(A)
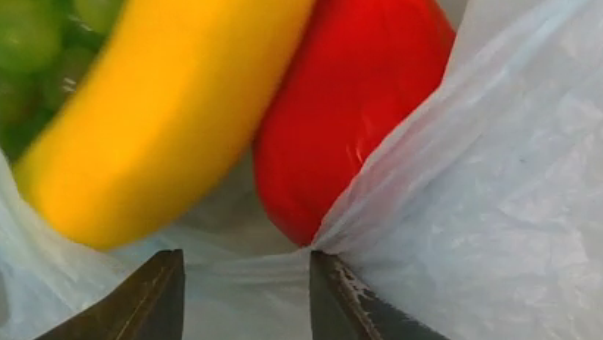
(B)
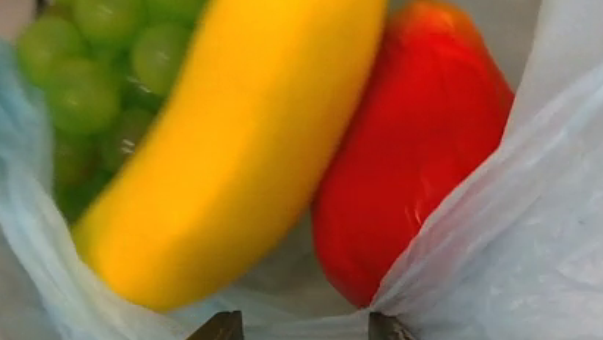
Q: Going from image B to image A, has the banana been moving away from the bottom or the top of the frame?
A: the bottom
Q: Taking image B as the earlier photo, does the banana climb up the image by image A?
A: yes
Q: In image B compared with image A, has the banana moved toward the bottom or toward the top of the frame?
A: toward the bottom
